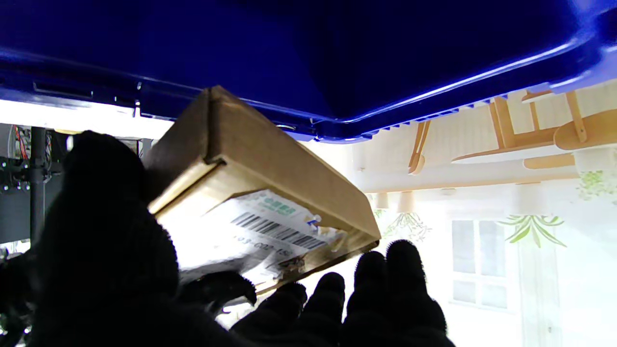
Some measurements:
**Question:** Which is closer to where the photo was taken from, the box at pixel column 337, row 58 or the spot at column 265, row 28?
**Answer:** spot at column 265, row 28

**Question:** Tell me the distance between the camera and the package at pixel column 270, row 193. (Unit: meters) Number only.
**Answer:** 0.084

**Question:** Would you say the spot at column 538, row 201 sits under 0.19 m away from the camera? Return a boolean.
**Answer:** false

**Question:** Answer this for the image: the spot at column 440, row 96 closer to the camera than the spot at column 601, row 281? Return a boolean.
**Answer:** true

**Question:** What distance separates the spot at column 232, row 265 from the box at pixel column 337, row 58 in meters? Number only.
**Answer:** 0.207

